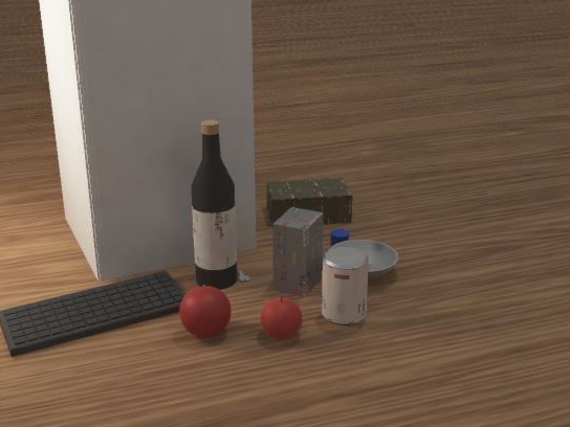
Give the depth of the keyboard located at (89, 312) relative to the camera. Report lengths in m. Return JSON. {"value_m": 1.23}
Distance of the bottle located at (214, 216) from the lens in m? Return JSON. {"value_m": 1.27}
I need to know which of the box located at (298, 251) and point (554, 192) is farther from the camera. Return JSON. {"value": "point (554, 192)"}
